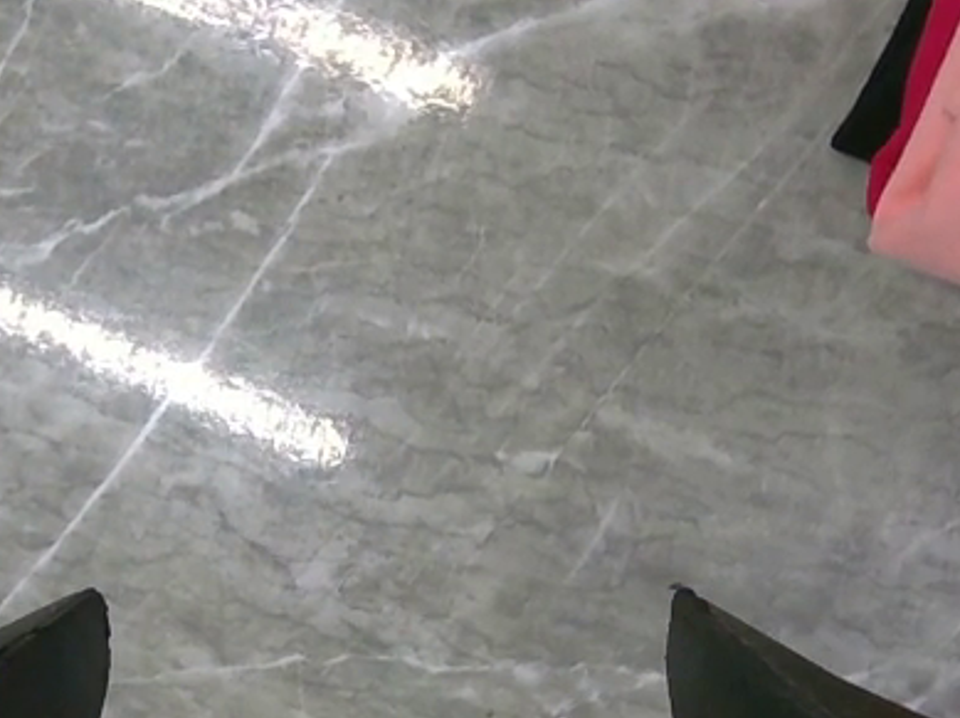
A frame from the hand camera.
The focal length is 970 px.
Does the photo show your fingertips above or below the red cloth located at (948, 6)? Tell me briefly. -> In the photo, the fingertips are below the red cloth located at (948, 6).
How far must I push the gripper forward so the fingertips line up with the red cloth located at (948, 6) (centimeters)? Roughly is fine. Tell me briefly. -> Around 12 cm forward.
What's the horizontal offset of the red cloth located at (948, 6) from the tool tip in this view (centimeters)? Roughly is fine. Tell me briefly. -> 11 cm to the right or so.
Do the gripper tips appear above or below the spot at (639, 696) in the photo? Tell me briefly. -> The gripper tips appear above the spot at (639, 696) in the photo.
